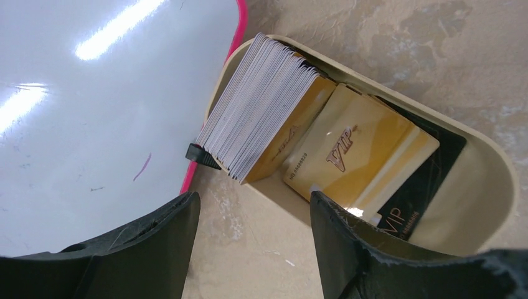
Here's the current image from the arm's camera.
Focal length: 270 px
Query: How far does the tan tray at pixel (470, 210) sit to either side of the jaws?
Result: right 5.3 inches
